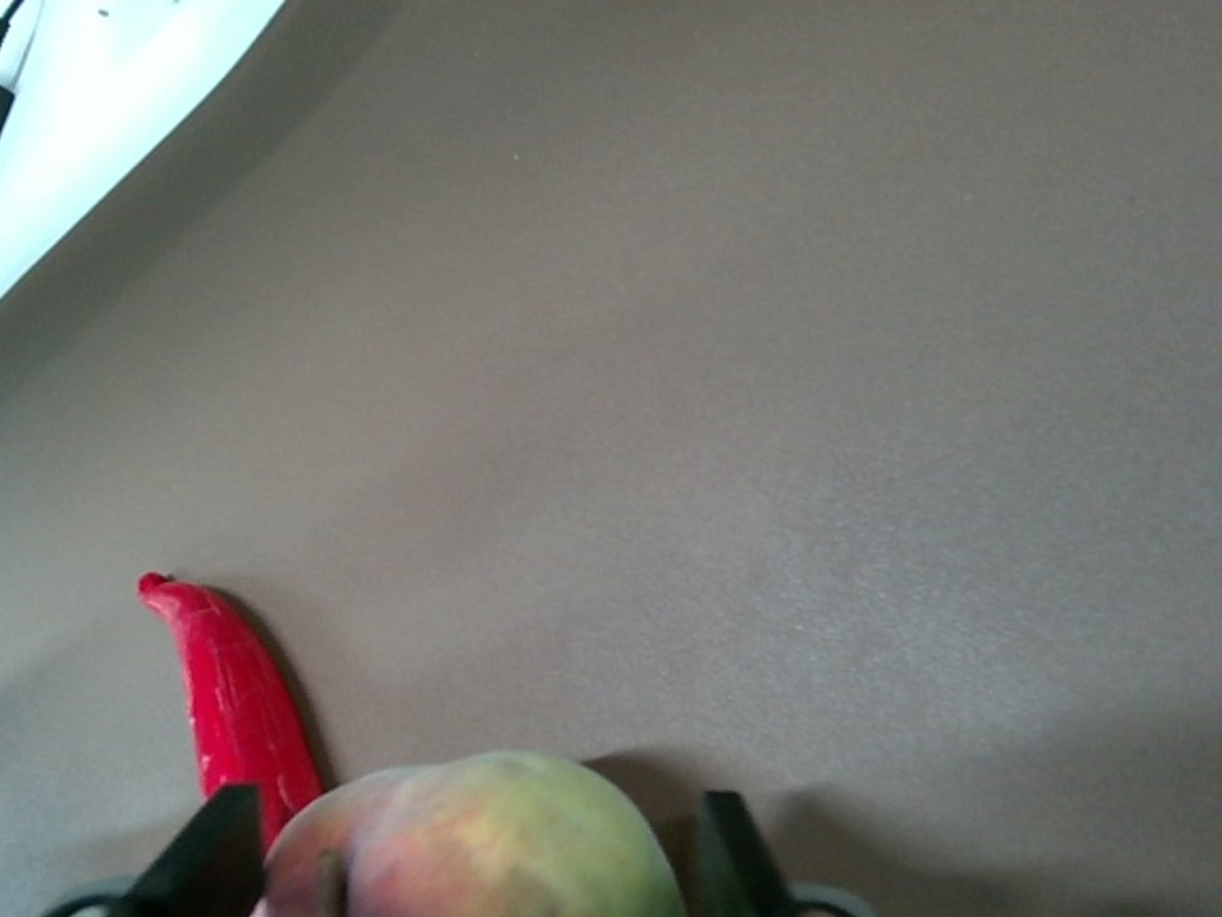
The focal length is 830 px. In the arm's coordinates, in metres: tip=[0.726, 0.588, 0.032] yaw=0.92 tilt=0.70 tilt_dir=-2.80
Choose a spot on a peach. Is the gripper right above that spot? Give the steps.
Peach: at (497, 894)
Spot straight below the gripper: (490, 815)
Gap right in the picture ≈ 0.020 m
Gap up in the picture ≈ -0.008 m
Picture right, in the arm's axes = (cos(yaw), sin(yaw)) = (cos(0.92), sin(0.92)) = (0.606, 0.796)
Picture up, in the arm's axes = (-sin(yaw), cos(yaw)) = (-0.796, 0.606)
Move = gap right * picture right + gap up * picture up = 0.020 * (0.606, 0.796) + (-0.008) * (-0.796, 0.606) = (0.018, 0.011) m
New position = tip + move = (0.726, 0.588) + (0.018, 0.011) = (0.744, 0.599) m
Length of the move = sqrt(0.018^2 + 0.011^2) = 0.021 m
Lined up (within 0.02 m)? 0.021 >= 0.02, so no
